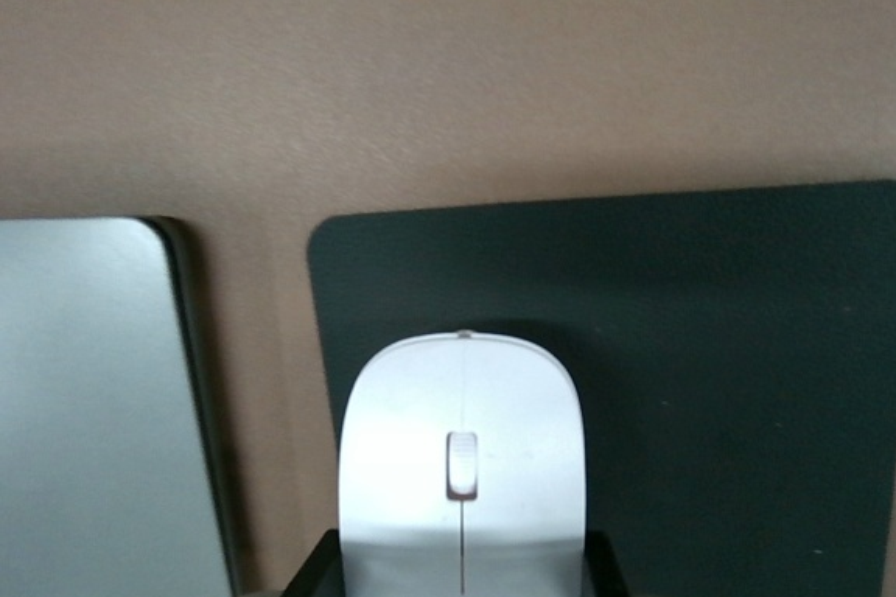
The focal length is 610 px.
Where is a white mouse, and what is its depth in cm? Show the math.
Position in the image: (461, 459)
Endpoints: (339, 525), (584, 525)
Span in pixels = 584 − 339 = 245 px
Physical span ≈ 5.6 cm
Distance from the camera = focal length × physical span ÷ span in pixels = 610 × 5.6 ÷ 245 = 13.9 cm
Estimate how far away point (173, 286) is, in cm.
16.4
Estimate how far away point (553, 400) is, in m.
0.136
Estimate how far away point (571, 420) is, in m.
0.136
